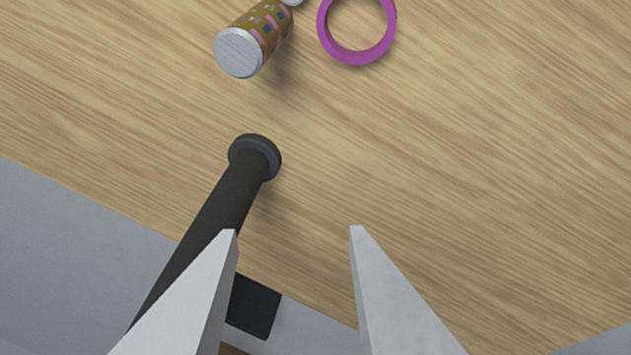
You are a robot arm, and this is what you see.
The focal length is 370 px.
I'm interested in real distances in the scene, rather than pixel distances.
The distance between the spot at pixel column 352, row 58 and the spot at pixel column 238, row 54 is 156 millimetres.
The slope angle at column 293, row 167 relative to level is 0 degrees.
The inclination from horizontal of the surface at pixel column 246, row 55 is 0 degrees.
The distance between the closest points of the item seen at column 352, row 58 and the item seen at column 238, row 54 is 33 millimetres.
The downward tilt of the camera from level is 50 degrees.
